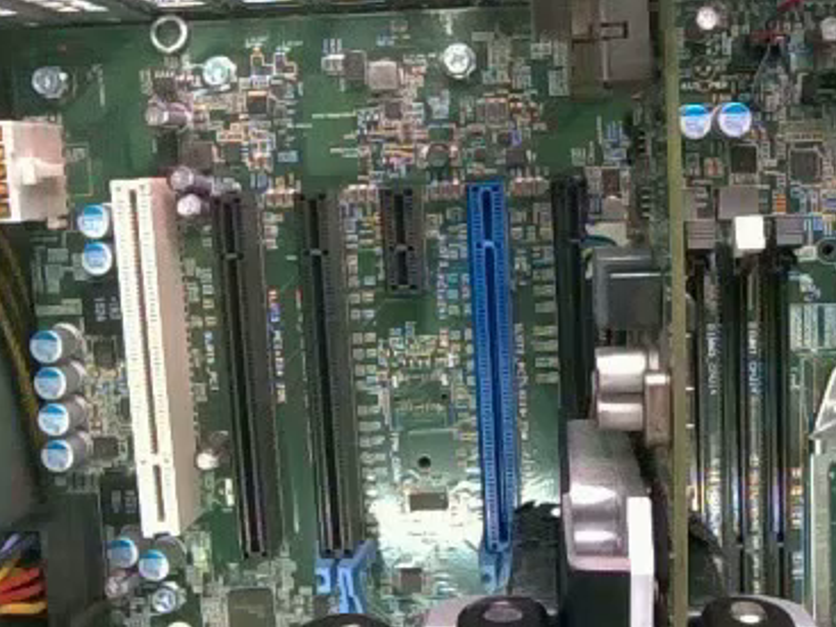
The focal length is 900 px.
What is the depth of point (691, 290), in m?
0.217
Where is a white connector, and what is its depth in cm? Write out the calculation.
Pixel: (144, 226)
Edge pixels: (141, 180), (173, 535)
Apparent span = √((173 - 141)² + (535 - 180)²) = 356 px
True span ≈ 8.4 cm
Distance = focal length · true span / apparent span = 900 · 8.4 / 356 = 21.2 cm
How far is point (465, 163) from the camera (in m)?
0.218
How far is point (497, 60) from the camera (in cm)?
21.6
